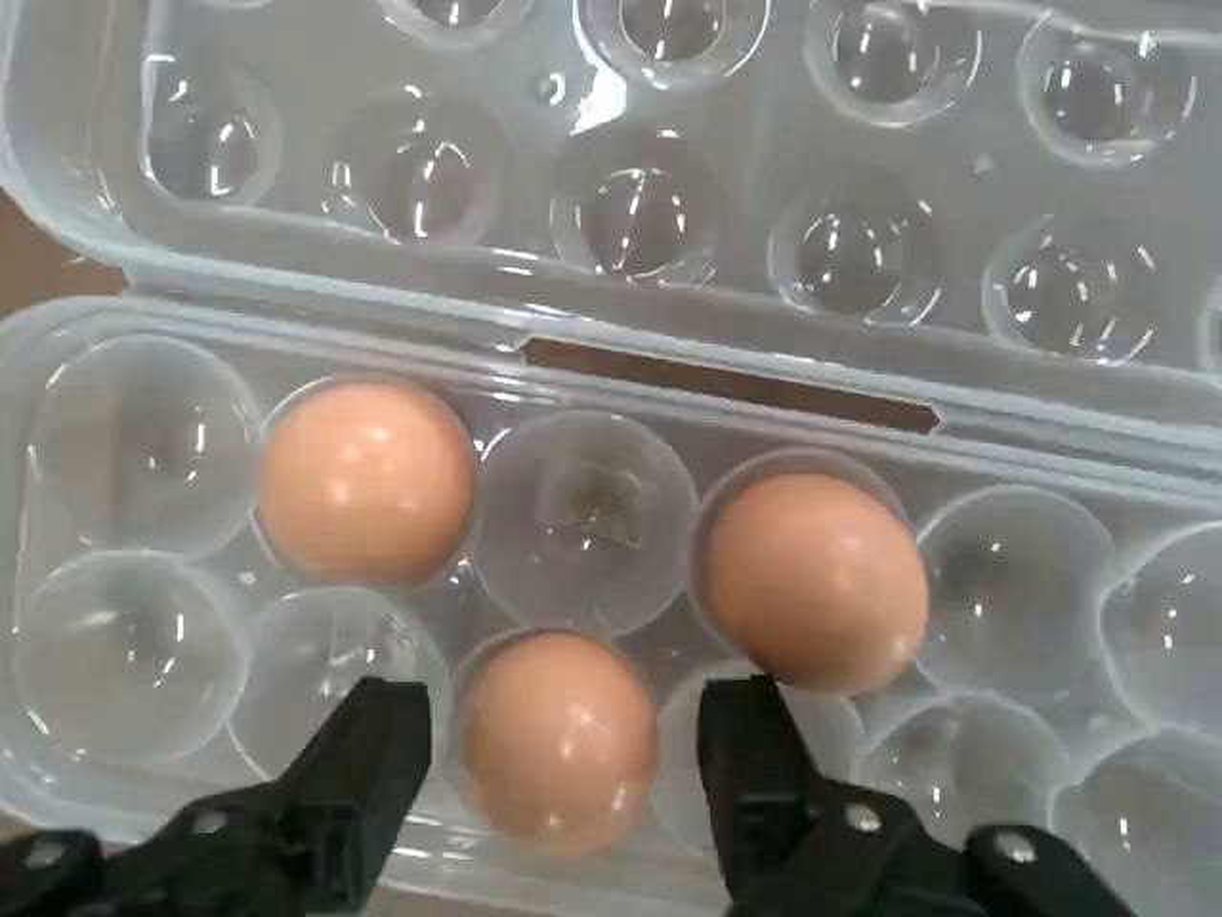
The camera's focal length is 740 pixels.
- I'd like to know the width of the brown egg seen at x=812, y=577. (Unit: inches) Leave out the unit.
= 1.8
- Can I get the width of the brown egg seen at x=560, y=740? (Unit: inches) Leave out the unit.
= 1.6
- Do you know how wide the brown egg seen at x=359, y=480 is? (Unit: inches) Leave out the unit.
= 1.6
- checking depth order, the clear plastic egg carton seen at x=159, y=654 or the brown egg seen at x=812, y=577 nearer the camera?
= brown egg
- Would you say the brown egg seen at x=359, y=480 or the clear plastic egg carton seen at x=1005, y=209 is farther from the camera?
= clear plastic egg carton
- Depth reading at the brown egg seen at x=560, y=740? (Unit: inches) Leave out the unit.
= 5.6
